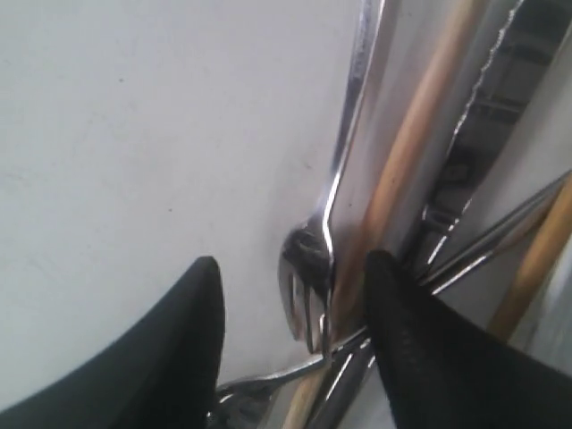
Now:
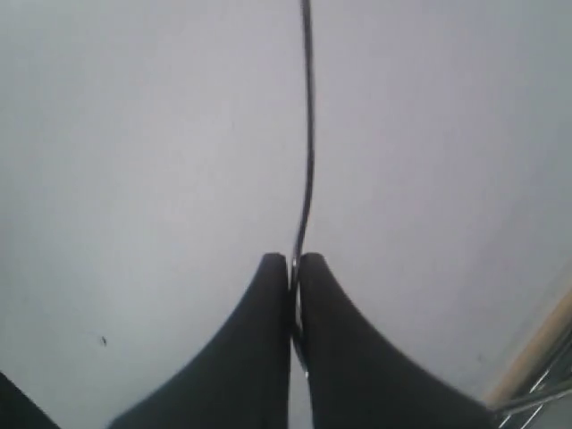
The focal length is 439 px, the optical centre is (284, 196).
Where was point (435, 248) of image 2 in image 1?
[196, 166]
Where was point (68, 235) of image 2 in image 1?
out of view
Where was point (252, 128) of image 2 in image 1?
out of view
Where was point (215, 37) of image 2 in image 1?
out of view
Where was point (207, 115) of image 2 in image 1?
out of view
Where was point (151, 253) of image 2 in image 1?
out of view
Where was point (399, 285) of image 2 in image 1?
[164, 231]
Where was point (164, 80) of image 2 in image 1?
out of view
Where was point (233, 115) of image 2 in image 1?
out of view
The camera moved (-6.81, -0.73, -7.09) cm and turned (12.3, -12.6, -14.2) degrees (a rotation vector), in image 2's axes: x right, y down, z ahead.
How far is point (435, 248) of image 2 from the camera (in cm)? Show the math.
Same point in image 1: (196, 166)
Lens distortion: small
Corrected for the turn = (196, 166) rotated by (-12.3, 12.6, 14.2) degrees = (291, 251)
Disparity in x = 291 - 435 = -144 px
Pixels from centre = 291 - 284 = 7 px
Depth = (focal length × move right - pixels from centre × move ahead) / disparity = (439 × (-6.81) - 7 × (-7.09)) / (-144) = (-2989.59 - (-49.63)) / (-144) = -2939.96 / (-144) = 20.4 cm
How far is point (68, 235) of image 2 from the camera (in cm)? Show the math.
Same point in image 1: out of view, so can't triangulate
Estimated depth ≈ 27.4 cm
